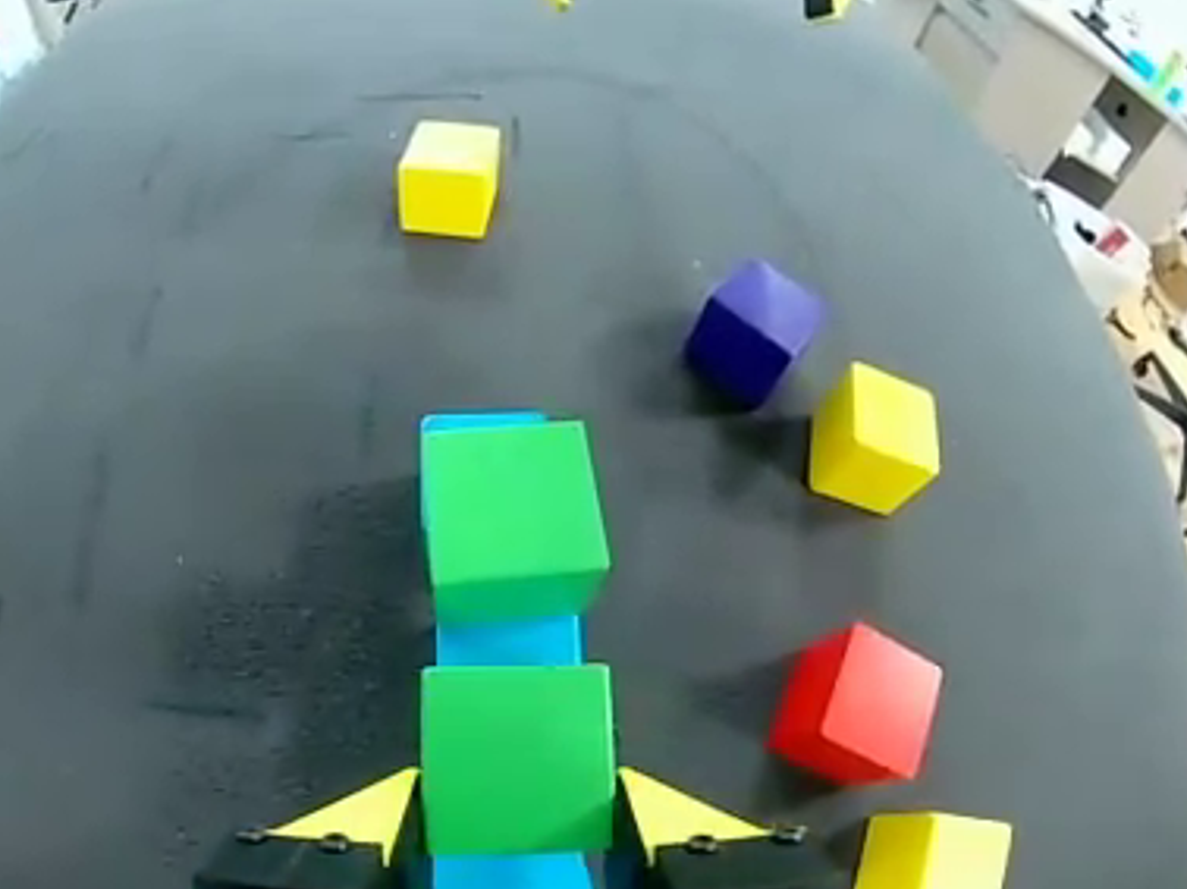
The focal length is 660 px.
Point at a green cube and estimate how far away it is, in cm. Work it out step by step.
Pixel: (519, 742)
Opposite edges: (418, 764), (613, 760)
Size in the image = √((613 - 418)² + (764 - 760)²) = 195 px
True size ≈ 3.0 cm
Depth = focal length · true size / size in the image = 660 · 3.0 / 195 = 10.2 cm
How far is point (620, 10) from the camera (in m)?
0.321
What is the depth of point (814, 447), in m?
0.192
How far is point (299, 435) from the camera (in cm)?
18.5
